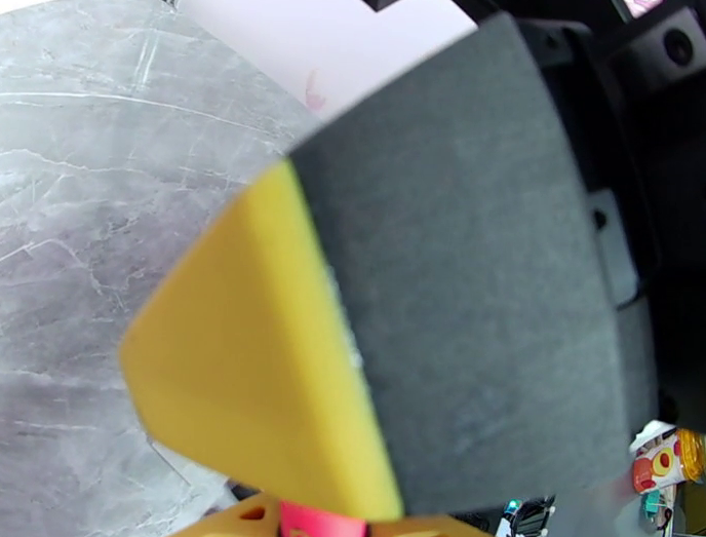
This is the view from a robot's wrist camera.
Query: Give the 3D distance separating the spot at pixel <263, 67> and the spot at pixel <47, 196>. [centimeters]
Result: Measured point to point, the spot at pixel <263, 67> and the spot at pixel <47, 196> are 40.5 cm apart.
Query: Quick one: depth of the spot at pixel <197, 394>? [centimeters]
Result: Relative to the camera, the spot at pixel <197, 394> sits at a depth of 4.3 cm.
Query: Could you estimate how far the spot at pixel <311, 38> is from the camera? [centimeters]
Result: The estimated depth of the spot at pixel <311, 38> from the camera is 53.3 cm.
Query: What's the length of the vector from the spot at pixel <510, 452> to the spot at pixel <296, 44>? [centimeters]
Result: The segment joining the spot at pixel <510, 452> and the spot at pixel <296, 44> has a length of 61.2 cm.
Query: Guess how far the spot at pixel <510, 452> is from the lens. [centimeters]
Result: In camera coordinates, the spot at pixel <510, 452> has a depth of 3.8 cm.
